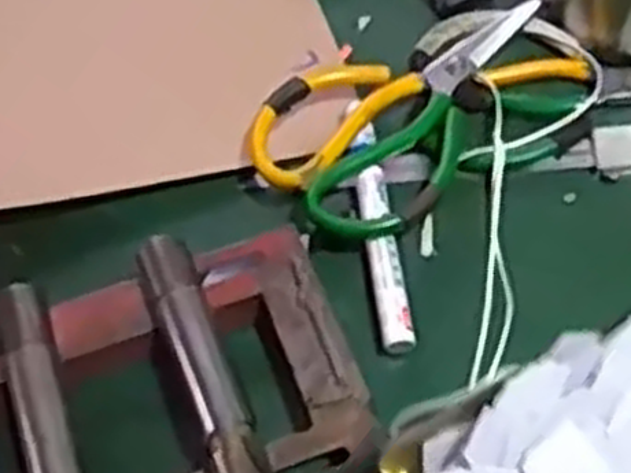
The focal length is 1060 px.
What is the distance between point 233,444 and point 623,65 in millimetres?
306

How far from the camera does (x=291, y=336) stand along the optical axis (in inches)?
19.46

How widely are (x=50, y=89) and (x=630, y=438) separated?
0.457 metres

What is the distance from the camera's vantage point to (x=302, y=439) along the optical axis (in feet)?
1.533

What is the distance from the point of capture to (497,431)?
1.317 feet

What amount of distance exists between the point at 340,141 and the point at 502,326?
0.128 meters

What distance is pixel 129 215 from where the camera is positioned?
22.54 inches

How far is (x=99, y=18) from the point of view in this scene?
71.5 cm

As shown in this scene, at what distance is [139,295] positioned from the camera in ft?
1.677

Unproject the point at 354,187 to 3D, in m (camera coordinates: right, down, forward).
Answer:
(0.021, -0.025, 0.560)

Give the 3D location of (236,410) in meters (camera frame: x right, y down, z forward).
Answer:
(-0.034, 0.076, 0.461)

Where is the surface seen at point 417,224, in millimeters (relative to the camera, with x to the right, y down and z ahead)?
(53, -6, 545)

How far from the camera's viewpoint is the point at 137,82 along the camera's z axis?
27.87 inches

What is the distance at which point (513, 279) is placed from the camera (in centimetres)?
52.6

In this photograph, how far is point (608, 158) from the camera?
1.819 ft
